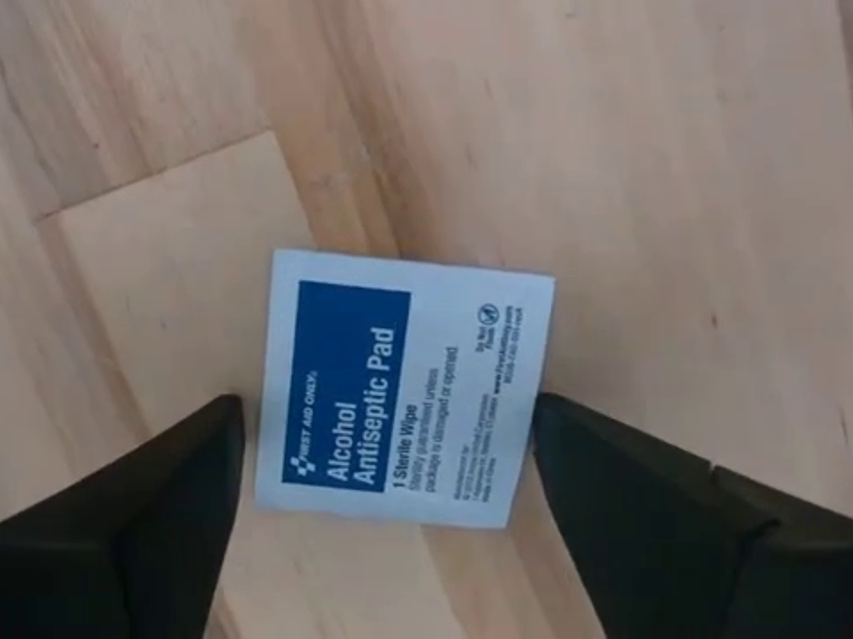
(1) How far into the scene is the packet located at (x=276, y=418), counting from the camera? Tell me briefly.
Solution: Roughly 105 millimetres.
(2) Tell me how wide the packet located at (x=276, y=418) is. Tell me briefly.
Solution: 49 millimetres, roughly.
